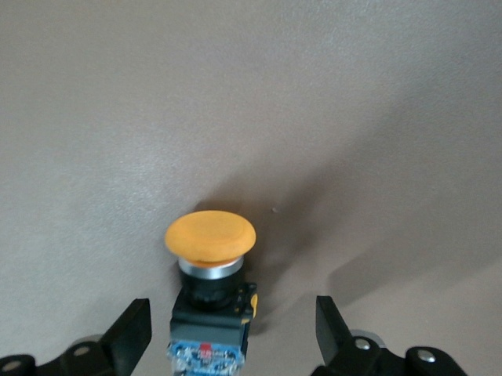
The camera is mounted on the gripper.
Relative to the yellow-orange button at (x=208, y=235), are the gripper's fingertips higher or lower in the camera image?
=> lower
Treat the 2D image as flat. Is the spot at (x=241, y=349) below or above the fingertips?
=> below
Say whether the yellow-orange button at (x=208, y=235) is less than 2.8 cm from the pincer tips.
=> nope
